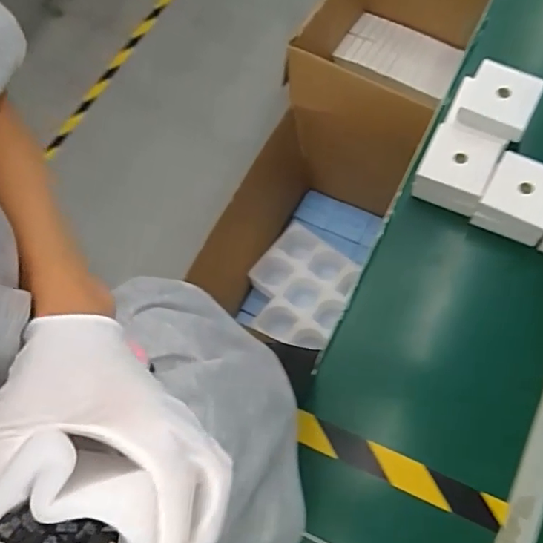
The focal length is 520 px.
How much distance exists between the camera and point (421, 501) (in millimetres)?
625

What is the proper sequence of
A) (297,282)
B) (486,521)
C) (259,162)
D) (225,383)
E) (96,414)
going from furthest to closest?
(259,162)
(297,282)
(486,521)
(225,383)
(96,414)

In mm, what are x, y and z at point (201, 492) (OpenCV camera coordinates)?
(-35, 116, 270)

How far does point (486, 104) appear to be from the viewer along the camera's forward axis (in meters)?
0.767

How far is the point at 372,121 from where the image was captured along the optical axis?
142.1cm

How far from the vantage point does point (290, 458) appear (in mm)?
528

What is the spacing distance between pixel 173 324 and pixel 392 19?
5.355 feet

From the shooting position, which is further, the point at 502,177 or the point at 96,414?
the point at 502,177

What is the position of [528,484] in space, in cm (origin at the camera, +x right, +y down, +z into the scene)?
(33.1, 27.4, 61.0)

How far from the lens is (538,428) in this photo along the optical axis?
24.85 inches

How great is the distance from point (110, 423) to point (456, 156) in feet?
2.160

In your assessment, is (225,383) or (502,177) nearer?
(225,383)

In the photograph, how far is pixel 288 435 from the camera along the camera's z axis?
1.759ft

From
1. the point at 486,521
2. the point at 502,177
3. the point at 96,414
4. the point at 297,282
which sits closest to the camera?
the point at 96,414

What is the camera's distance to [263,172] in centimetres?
155.4

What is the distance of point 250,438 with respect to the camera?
46.6cm

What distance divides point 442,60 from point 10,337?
1.688 metres

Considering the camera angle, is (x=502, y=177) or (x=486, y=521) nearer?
(x=486, y=521)

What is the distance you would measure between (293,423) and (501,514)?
303mm

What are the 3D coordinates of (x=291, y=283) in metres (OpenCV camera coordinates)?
(0.061, 0.036, 1.388)

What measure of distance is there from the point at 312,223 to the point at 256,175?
8.42 inches

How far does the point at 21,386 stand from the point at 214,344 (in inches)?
9.52

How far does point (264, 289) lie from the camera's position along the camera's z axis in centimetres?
138.0
